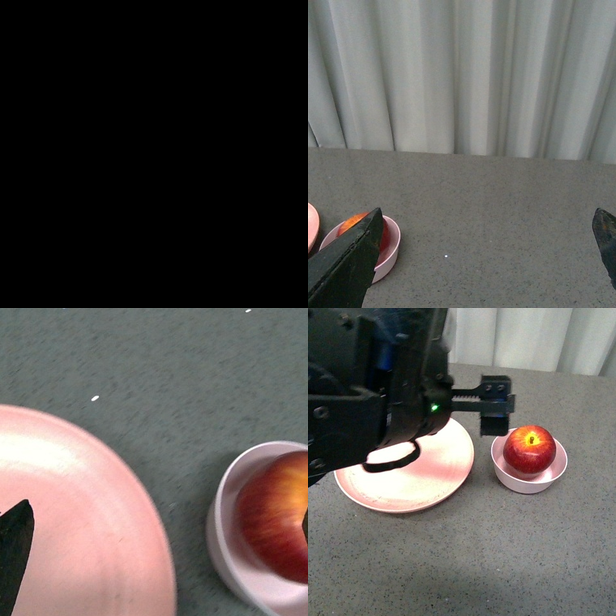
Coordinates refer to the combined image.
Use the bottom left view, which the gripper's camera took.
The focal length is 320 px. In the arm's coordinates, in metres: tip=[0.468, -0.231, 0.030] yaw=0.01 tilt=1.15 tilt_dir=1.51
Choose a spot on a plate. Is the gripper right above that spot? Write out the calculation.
Plate: pixel (39, 466)
Spot straight below the gripper: (117, 596)
Error right in the picture ~ -0.058 m
Error up in the picture ~ 0.077 m
Picture right, in the arm's axes = (cos(yaw), sin(yaw)) = (cos(0.01), sin(0.01)) = (1.000, 0.010)
Picture up, in the arm's axes = (-sin(yaw), cos(yaw)) = (-0.010, 1.000)
Move = error right * picture right + error up * picture up = -0.058 * (1.000, 0.010) + 0.077 * (-0.010, 1.000) = (-0.059, 0.076) m
New position = tip + move = (0.468, -0.231) + (-0.059, 0.076) = (0.409, -0.155) m
Distance to move = sqrt((-0.059)**2 + 0.076**2) = 0.096 m
Lined up (within 0.02 m)? 0.096 >= 0.02, so no
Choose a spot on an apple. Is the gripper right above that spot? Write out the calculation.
Apple: pixel (282, 507)
Spot straight below the gripper: (117, 596)
Error right in the picture ~ 0.082 m
Error up in the picture ~ 0.037 m
Picture right, in the arm's axes = (cos(yaw), sin(yaw)) = (cos(0.01), sin(0.01)) = (1.000, 0.010)
Picture up, in the arm's axes = (-sin(yaw), cos(yaw)) = (-0.010, 1.000)
Move = error right * picture right + error up * picture up = 0.082 * (1.000, 0.010) + 0.037 * (-0.010, 1.000) = (0.082, 0.038) m
New position = tip + move = (0.468, -0.231) + (0.082, 0.038) = (0.550, -0.193) m
Distance to move = sqrt(0.082**2 + 0.038**2) = 0.090 m
Lined up (within 0.02 m)? 0.090 >= 0.02, so no
